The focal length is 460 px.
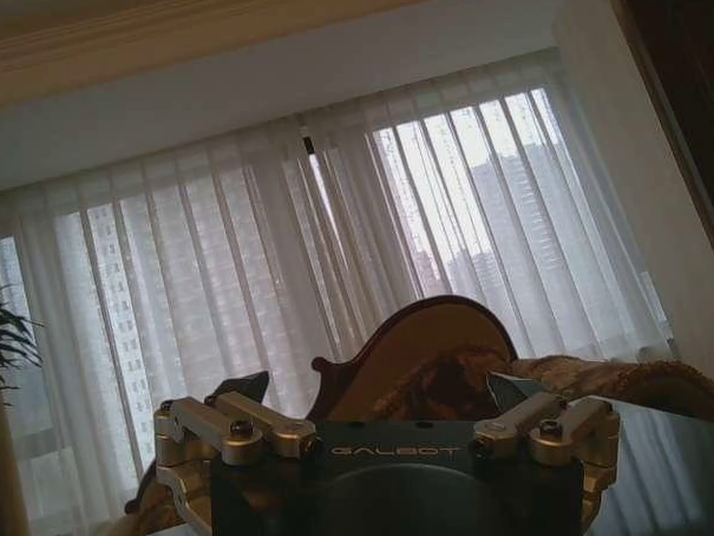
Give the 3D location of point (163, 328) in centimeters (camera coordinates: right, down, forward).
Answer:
(-106.9, 33.6, 254.9)

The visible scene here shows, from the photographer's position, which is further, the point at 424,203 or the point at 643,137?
the point at 424,203

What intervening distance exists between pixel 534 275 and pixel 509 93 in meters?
1.151

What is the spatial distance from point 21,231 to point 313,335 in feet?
5.808

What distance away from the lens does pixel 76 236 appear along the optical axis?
2.624 m

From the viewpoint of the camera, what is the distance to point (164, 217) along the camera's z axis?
2656 mm

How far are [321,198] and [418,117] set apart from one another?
78.5cm

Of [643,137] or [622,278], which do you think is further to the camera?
[622,278]

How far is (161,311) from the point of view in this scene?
2.564 m

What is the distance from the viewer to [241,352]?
254.1cm

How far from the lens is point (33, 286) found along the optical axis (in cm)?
257.1

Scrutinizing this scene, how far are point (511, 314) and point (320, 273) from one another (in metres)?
1.119

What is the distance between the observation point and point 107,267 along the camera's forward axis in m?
2.597

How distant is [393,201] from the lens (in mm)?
2745

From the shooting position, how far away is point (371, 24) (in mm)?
1972

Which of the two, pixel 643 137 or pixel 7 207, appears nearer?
pixel 643 137

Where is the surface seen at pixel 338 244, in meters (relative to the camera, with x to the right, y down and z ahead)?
(-0.106, -0.134, 2.681)

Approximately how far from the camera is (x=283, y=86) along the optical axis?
2.287 metres

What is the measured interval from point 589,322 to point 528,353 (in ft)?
1.339

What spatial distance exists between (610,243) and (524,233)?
1.717 ft

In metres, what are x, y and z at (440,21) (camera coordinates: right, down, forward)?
(0.382, -1.120, 2.103)
